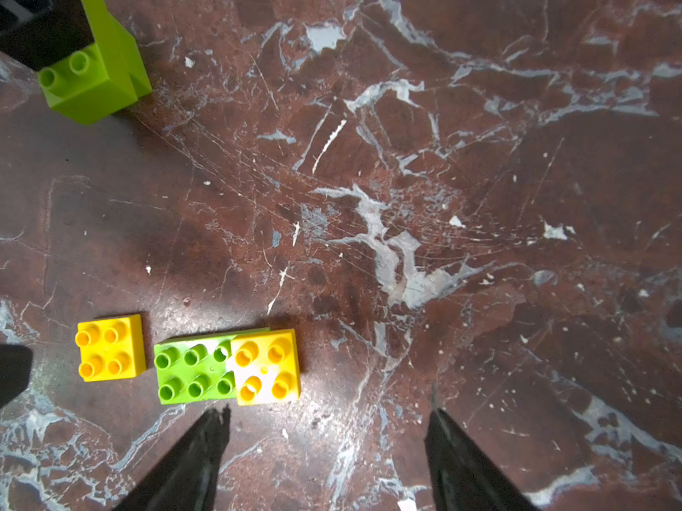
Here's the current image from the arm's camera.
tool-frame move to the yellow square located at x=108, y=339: 11.9 centimeters left / 2.1 centimeters down / 5.8 centimeters forward
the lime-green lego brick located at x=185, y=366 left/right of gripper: left
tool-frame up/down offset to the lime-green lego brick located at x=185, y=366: 3.1 centimeters down
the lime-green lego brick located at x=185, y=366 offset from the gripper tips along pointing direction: 5.1 centimeters
